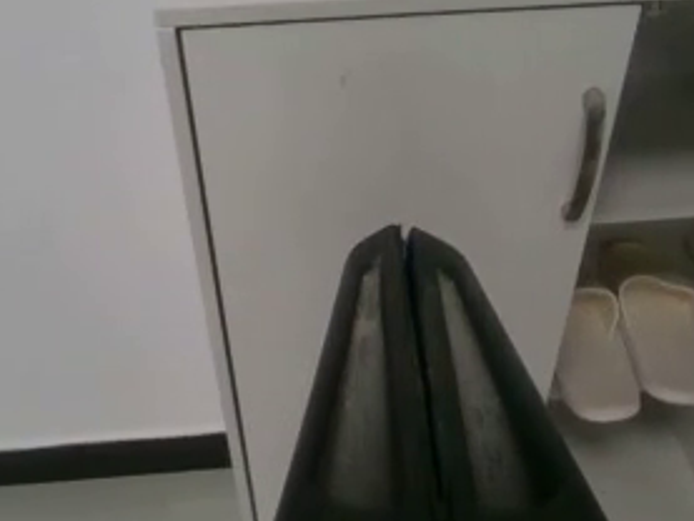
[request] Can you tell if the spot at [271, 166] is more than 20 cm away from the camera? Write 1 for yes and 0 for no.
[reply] 1
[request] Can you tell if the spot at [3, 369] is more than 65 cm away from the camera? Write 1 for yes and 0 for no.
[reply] 1
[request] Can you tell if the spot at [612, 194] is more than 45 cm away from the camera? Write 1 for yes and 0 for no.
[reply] 1
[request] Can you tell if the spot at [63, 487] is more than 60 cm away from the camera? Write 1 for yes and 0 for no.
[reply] 1
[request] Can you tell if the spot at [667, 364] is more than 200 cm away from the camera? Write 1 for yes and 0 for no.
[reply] 0
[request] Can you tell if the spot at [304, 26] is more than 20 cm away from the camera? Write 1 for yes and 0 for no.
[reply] 1
